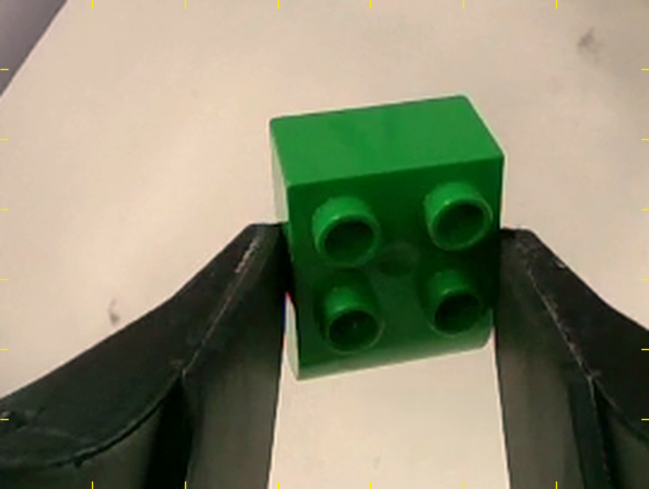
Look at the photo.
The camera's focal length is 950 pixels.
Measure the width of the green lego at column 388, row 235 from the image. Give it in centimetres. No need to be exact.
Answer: 3 cm
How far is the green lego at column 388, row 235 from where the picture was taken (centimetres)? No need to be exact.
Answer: 13 cm
